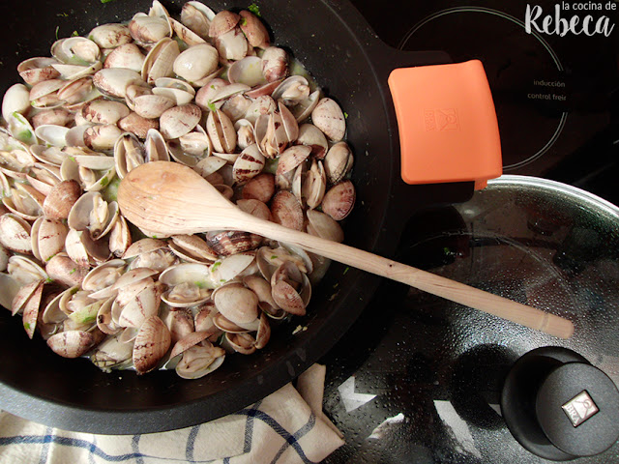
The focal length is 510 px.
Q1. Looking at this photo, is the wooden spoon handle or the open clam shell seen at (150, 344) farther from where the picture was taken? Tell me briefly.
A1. Farther: the open clam shell

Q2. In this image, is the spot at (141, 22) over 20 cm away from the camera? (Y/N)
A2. Y.

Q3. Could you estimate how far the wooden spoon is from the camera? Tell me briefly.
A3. It's 33.8 cm away.

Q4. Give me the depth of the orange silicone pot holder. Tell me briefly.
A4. About 31.4 cm from the camera.

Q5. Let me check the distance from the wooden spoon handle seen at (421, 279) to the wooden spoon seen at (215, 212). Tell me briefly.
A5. Roughly 14.1 cm.

